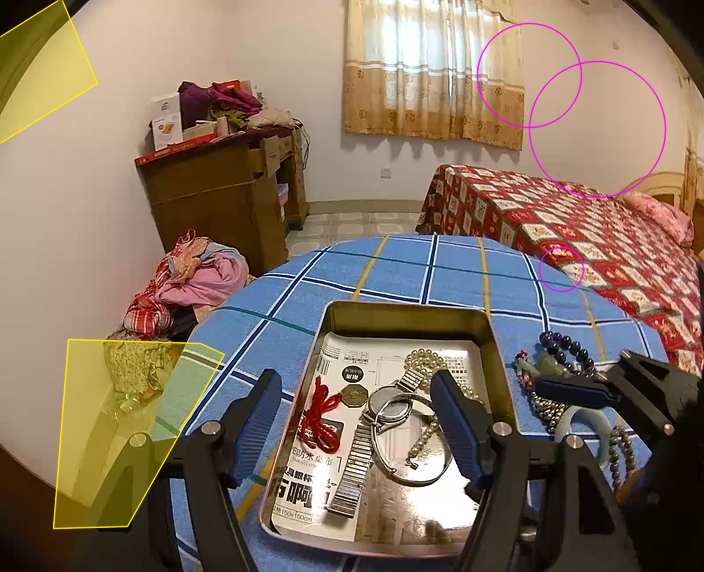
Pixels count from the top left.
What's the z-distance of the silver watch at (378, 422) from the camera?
19 cm
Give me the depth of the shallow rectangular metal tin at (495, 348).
20 cm
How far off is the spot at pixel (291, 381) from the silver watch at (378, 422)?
8 cm
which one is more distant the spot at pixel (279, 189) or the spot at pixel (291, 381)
the spot at pixel (279, 189)
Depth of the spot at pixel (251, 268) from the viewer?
123 cm
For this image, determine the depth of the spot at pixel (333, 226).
200 cm
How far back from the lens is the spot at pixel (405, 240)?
42 cm
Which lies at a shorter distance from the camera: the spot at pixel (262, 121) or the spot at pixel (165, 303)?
the spot at pixel (165, 303)
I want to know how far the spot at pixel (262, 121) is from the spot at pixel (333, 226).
99 cm
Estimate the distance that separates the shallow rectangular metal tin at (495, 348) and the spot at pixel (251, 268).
122 cm
